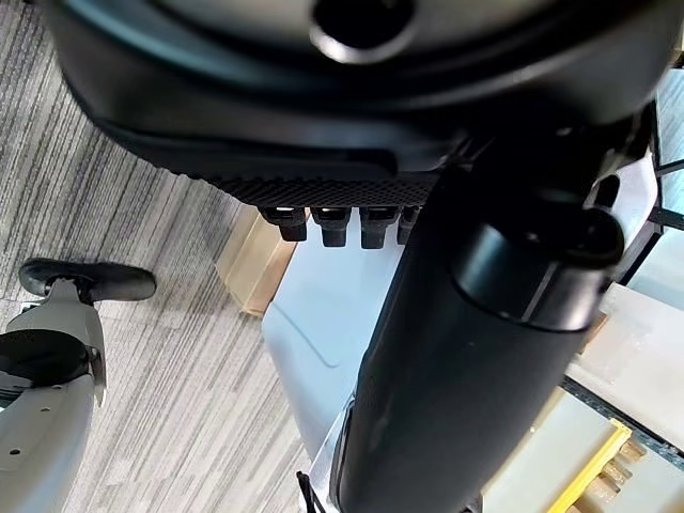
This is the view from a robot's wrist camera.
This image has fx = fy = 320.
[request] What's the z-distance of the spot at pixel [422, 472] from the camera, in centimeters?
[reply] 7.2 centimeters.
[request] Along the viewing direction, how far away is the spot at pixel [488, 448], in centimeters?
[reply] Roughly 6.5 centimeters from the viewpoint.
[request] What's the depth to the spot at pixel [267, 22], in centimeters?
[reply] About 3.6 centimeters.
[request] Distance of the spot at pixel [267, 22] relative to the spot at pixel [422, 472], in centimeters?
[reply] Somewhere around 8.4 centimeters.
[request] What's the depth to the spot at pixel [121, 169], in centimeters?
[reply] Looks like 51.2 centimeters.
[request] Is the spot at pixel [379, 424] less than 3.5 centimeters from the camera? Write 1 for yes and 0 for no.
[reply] 0
